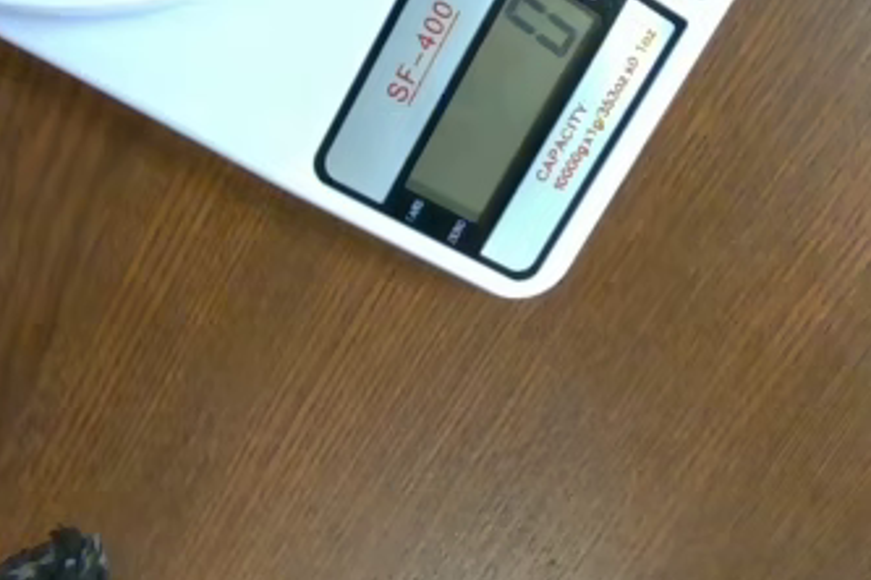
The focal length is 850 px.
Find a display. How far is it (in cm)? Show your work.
Position in the image: (540, 30)
Endpoints: (463, 77), (536, 119)
Apparent span = sqrt((536 - 463)**2 + (119 - 77)**2) = 84 px
Actual span ~ 1.8 cm
Distance = focal length * actual span / apparent span = 850 * 1.8 / 84 = 18.2 cm
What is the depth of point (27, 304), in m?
0.21
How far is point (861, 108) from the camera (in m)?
0.21
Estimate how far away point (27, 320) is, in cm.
21.0
